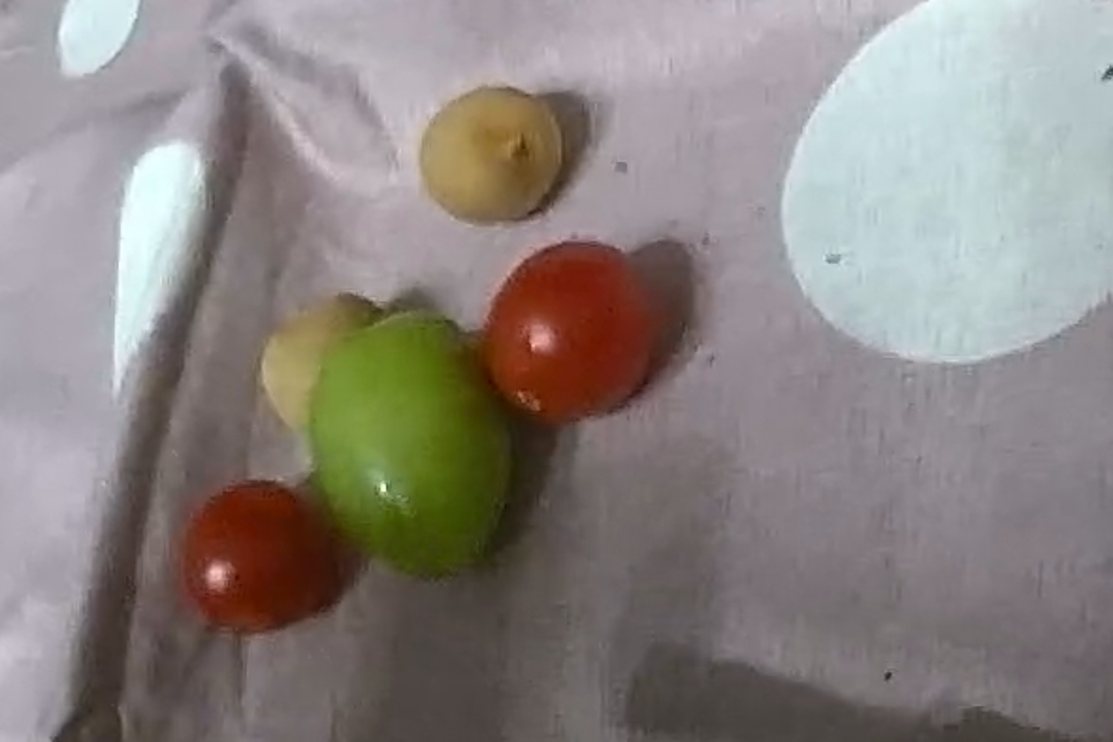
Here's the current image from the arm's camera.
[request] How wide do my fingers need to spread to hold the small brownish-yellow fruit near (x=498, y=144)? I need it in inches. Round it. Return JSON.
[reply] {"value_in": 1}
